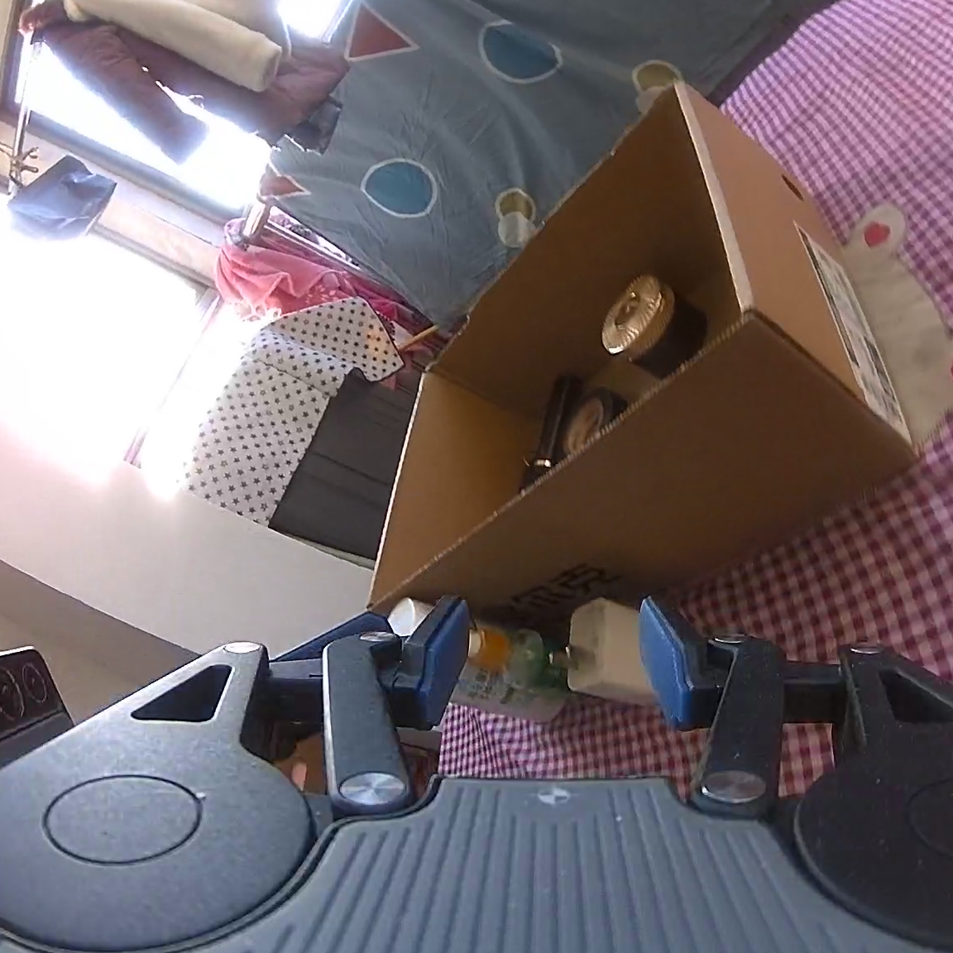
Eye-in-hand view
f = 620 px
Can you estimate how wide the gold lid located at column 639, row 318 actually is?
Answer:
5.4 centimetres
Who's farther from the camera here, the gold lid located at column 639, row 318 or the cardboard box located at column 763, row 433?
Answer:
The gold lid
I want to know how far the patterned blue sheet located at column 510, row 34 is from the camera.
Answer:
124.0 centimetres
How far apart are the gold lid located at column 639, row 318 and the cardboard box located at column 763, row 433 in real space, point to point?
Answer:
17.5 centimetres
